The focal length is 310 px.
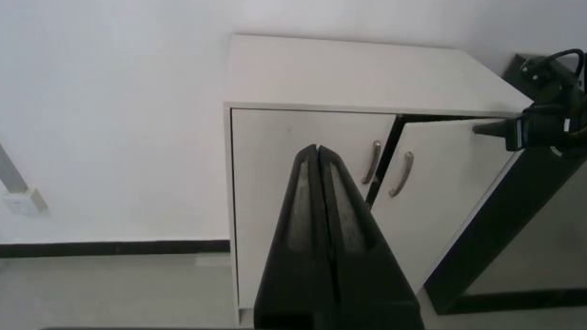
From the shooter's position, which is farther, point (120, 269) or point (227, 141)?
point (120, 269)

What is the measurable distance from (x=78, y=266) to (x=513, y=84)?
142.2 centimetres

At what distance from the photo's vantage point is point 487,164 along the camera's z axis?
23.31 inches

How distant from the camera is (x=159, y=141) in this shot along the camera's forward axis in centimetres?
81.6

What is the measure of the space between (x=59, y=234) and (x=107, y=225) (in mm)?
161

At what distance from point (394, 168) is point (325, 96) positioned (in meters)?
0.196

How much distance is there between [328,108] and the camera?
1.508 ft

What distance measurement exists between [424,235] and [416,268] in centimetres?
15.7

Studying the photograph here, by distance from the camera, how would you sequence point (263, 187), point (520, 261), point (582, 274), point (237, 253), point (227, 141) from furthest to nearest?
point (582, 274), point (520, 261), point (237, 253), point (263, 187), point (227, 141)

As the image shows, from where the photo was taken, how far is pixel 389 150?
1.768 feet

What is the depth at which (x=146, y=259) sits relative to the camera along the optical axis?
1.095 metres

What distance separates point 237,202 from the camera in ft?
1.805

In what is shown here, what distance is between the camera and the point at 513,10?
2.321ft

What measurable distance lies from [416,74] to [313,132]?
10.20 inches

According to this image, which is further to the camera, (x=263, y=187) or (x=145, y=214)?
(x=145, y=214)

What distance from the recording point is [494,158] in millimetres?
585

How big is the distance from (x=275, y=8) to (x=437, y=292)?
102.8 cm

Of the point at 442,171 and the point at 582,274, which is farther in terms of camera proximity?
the point at 582,274

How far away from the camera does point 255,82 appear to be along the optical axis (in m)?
0.483

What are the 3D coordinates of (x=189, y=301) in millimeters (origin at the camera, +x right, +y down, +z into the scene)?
(-342, 451, 1013)

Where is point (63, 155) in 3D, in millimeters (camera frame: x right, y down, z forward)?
(-607, -25, 812)

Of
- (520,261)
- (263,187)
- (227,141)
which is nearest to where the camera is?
(227,141)

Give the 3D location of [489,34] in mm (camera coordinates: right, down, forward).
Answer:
(463, -308, 736)
